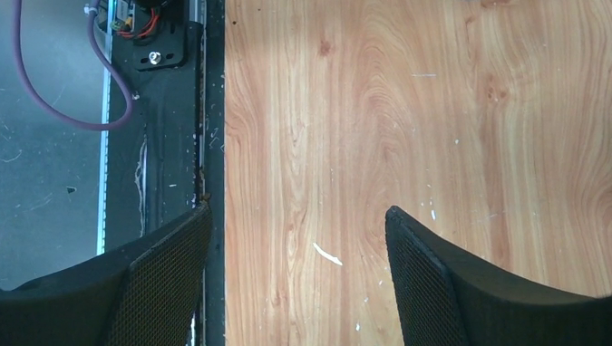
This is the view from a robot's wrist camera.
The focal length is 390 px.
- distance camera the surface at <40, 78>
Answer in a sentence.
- The surface at <40, 78> appears at a camera distance of 51.1 cm.
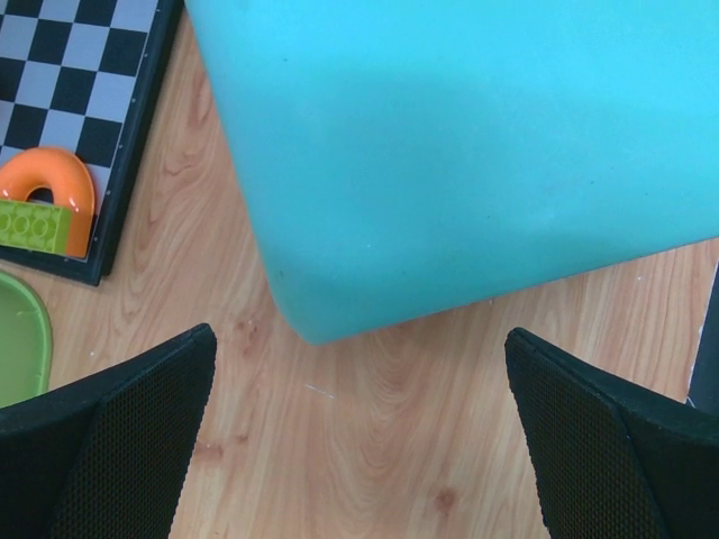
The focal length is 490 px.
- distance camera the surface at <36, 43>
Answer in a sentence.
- The surface at <36, 43> appears at a camera distance of 38.7 cm.
